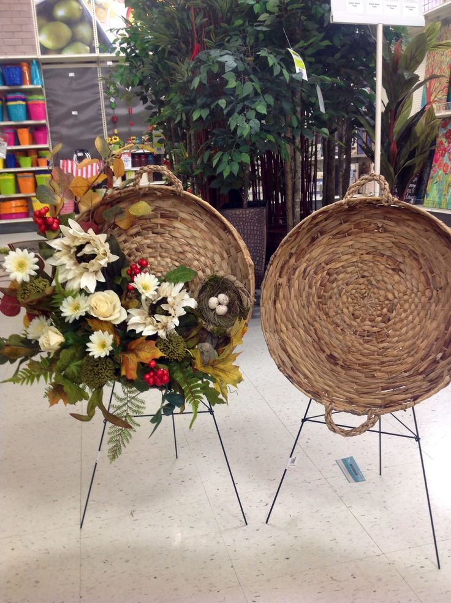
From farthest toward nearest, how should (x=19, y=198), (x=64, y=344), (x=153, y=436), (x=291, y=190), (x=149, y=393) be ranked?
(x=19, y=198)
(x=291, y=190)
(x=149, y=393)
(x=153, y=436)
(x=64, y=344)

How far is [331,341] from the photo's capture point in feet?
4.82

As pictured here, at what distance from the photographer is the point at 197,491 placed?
1690 mm

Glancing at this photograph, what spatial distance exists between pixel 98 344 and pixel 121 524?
606 mm

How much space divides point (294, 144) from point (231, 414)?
1.54 meters

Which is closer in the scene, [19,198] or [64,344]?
[64,344]

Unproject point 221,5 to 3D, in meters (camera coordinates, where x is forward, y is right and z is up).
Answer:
(2.86, -0.02, 1.52)

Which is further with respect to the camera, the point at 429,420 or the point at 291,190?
the point at 291,190

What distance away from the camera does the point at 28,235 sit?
6.83m

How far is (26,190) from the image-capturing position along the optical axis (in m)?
6.94

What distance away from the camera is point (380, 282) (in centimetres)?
147

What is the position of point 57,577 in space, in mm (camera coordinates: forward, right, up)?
(1362, -411, -675)

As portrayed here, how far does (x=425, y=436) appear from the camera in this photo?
1973 millimetres

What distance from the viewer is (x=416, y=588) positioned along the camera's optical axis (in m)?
1.28

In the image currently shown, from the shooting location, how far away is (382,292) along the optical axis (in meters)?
1.47

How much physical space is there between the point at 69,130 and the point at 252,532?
662 centimetres

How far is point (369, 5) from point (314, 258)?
1375 mm

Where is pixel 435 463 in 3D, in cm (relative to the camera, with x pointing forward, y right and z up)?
(179, 67, -52)

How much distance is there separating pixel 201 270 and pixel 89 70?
6.43 meters

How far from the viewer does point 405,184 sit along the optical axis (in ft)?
10.5

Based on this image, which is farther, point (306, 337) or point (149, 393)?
point (149, 393)

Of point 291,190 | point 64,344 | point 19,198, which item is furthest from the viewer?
point 19,198

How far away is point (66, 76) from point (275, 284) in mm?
6582
